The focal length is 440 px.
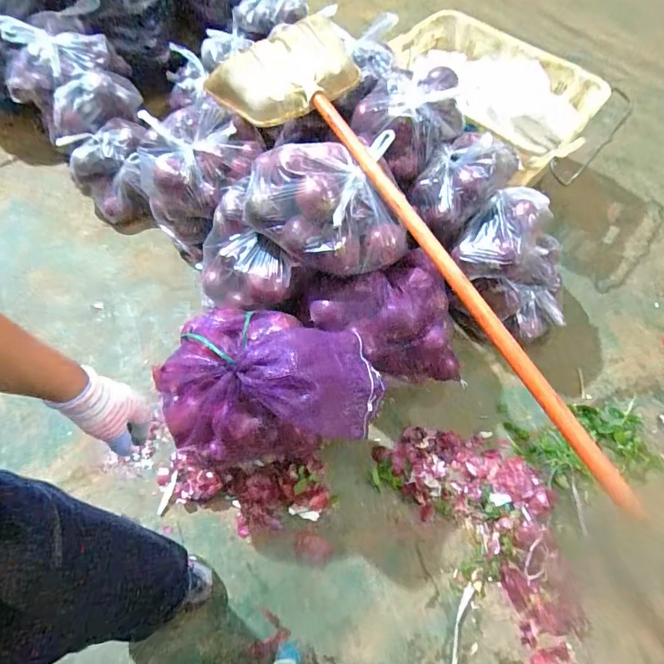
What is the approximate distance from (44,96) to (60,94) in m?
0.053

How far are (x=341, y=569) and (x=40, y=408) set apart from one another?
0.899 meters

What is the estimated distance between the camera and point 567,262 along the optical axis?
1453 millimetres

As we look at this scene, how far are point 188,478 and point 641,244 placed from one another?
1652 mm

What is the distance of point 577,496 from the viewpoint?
1.213m

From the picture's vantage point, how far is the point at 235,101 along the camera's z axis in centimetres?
119.0

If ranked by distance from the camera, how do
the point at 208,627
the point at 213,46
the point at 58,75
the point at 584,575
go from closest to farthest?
1. the point at 208,627
2. the point at 584,575
3. the point at 58,75
4. the point at 213,46

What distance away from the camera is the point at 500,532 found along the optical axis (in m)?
1.124

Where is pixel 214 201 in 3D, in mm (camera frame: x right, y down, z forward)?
(-296, -330, 1095)

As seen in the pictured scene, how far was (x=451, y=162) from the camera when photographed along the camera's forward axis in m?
1.133

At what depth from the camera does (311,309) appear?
3.444 ft

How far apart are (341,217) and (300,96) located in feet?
1.218

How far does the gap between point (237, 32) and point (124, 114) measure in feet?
1.772

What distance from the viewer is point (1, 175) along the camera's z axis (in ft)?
5.301

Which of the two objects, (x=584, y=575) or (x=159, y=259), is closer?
(x=584, y=575)

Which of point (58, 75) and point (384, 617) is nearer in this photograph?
point (384, 617)

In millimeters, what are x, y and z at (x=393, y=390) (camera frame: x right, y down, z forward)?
(173, 162, 1267)

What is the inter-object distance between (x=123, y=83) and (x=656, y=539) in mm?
2116

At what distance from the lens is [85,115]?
1.344 meters

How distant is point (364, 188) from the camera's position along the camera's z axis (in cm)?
98.6

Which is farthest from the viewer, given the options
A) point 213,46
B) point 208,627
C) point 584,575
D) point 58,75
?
point 213,46

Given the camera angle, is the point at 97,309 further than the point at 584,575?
Yes

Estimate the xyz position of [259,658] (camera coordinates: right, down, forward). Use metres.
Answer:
(-0.159, 0.711, 1.005)
